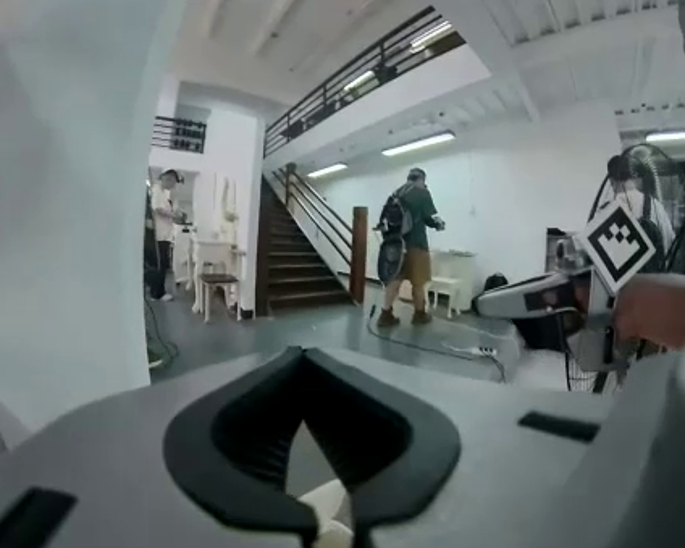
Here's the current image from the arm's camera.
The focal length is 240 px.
What depth does the camera see the surface at (474, 361) at?
[a] 178 cm [b] 115 cm
[a] 178 cm
What's the extra depth of the surface at (168, 351) beyond the surface at (113, 303)?
[a] 239 cm [b] 64 cm [c] 463 cm [d] 124 cm
[d] 124 cm
Tell me by how much the surface at (310, 162) is farther from the camera than the surface at (467, 236).
[a] 143 cm [b] 86 cm [c] 236 cm [d] 52 cm
[a] 143 cm
Quick check: how far is the surface at (474, 361) from the surface at (512, 118)?
[a] 168 cm [b] 307 cm
[b] 307 cm
what is distance of the surface at (512, 118) to the camera
[a] 83 cm [b] 146 cm [c] 258 cm
[c] 258 cm
